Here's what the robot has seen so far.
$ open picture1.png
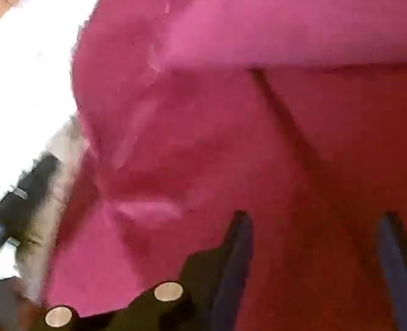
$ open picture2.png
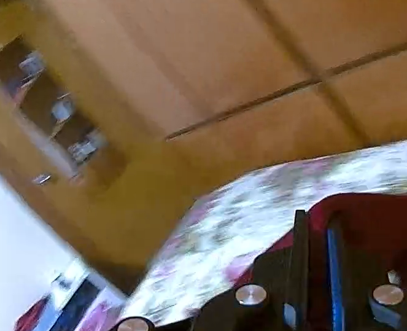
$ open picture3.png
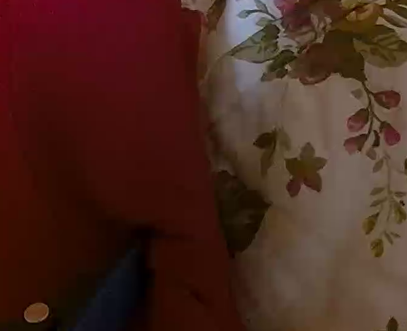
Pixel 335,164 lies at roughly 118 mm from the camera.
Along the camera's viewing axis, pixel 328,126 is 123 mm out.
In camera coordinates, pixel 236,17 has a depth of 156 mm.
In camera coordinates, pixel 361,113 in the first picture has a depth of 149 mm.
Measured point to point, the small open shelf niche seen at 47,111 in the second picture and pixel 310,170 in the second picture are 1747 mm apart.
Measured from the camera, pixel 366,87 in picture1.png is 151 mm away.
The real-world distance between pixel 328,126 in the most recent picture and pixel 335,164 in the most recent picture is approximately 14 mm.
